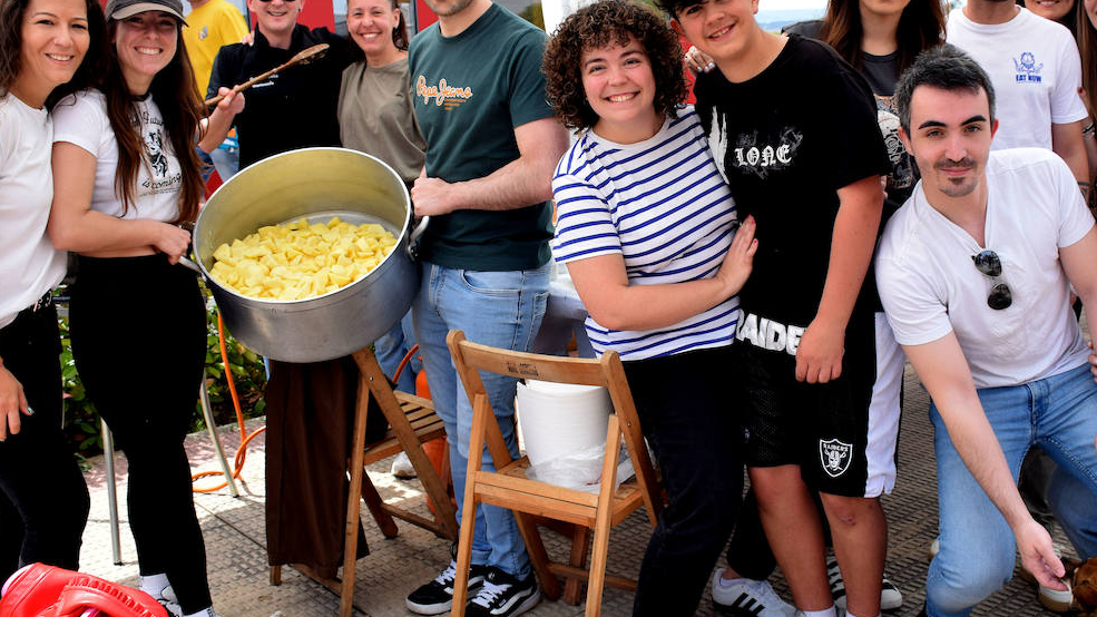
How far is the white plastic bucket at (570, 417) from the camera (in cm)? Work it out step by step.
Edges: (516, 410), (612, 410)
Actual size ≈ 26.0 cm
Size in pixels = 612 − 516 = 96 px
Focal length ≈ 1020 px
Depth = focal length × actual size / size in pixels = 1020 × 26.0 / 96 = 276.2 cm
